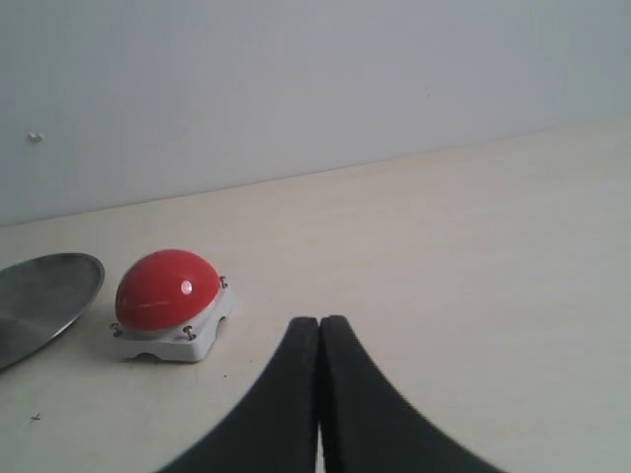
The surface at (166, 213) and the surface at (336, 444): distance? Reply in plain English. The real-world distance between the surface at (166, 213) and the surface at (336, 444) is approximately 66.5 cm.
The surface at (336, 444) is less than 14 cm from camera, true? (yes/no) Yes
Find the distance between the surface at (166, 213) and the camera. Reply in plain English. Relative to the camera, the surface at (166, 213) sits at a depth of 70.1 cm.
